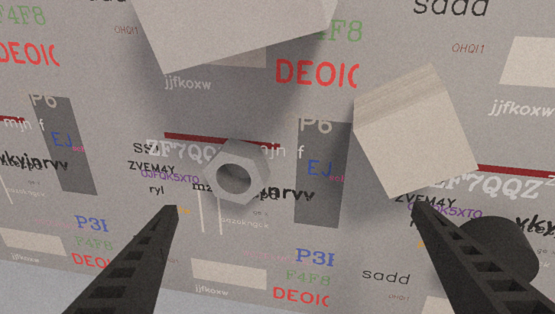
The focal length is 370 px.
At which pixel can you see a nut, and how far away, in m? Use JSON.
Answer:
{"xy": [233, 183], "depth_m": 0.223}

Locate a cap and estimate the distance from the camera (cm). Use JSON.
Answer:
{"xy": [504, 244], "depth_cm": 19.2}

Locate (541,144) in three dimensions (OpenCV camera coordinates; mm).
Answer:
(130, -6, 185)

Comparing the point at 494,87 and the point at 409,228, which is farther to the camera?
the point at 409,228

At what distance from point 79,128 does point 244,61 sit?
4.75 inches

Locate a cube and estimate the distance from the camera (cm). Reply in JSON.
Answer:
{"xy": [412, 133], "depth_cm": 15.4}

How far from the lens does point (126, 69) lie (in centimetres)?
20.7

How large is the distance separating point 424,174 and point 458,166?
1.4 cm

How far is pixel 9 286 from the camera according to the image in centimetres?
153.6

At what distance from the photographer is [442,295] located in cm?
24.6

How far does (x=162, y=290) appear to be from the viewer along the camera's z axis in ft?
4.427

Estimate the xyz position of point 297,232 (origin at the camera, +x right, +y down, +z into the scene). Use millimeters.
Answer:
(13, 50, 243)

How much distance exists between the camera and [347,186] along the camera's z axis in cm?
21.8

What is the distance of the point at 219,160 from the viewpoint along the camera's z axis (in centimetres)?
20.5

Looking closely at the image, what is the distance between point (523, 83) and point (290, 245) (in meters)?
0.159

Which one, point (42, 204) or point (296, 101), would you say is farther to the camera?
point (42, 204)

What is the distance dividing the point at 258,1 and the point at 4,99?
204 mm

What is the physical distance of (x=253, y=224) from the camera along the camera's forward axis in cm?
24.6

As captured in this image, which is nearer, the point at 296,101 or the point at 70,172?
the point at 296,101

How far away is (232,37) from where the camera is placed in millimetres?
125
